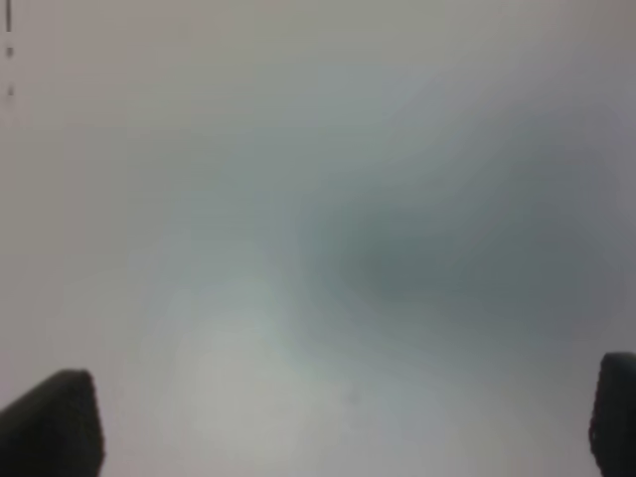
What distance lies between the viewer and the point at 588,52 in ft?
0.878

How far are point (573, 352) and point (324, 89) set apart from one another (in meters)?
0.161

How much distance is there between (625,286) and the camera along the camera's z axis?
26.2cm

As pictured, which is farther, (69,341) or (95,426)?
(69,341)

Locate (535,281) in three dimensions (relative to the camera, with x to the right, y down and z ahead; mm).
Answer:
(97, 17, 266)

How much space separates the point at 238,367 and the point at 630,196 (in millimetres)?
190

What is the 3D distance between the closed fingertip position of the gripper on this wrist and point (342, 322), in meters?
0.154

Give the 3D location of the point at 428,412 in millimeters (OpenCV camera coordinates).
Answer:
(50, 76, 268)

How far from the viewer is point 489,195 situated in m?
0.269

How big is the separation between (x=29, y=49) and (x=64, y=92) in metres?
0.028

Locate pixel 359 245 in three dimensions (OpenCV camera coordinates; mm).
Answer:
(20, 2, 274)

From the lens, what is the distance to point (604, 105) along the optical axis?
266mm

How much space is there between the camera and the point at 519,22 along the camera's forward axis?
0.889 ft

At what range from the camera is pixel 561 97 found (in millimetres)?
268

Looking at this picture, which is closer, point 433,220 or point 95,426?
point 95,426

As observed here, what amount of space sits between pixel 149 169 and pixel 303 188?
0.243ft

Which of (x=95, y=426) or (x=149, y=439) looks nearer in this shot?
(x=95, y=426)

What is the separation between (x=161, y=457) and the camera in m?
0.278

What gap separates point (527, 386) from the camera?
0.264 m

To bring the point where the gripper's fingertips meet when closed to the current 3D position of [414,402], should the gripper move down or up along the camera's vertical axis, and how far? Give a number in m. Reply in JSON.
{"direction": "down", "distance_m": 0.041}

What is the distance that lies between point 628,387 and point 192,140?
223 millimetres

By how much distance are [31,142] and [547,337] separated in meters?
0.256

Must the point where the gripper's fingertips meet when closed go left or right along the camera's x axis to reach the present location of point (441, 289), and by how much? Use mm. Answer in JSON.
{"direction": "right", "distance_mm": 52}

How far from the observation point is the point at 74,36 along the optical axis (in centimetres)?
29.1

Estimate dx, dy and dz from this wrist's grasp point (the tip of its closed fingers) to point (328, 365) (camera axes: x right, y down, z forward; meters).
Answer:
(0.001, 0.025, 0.153)
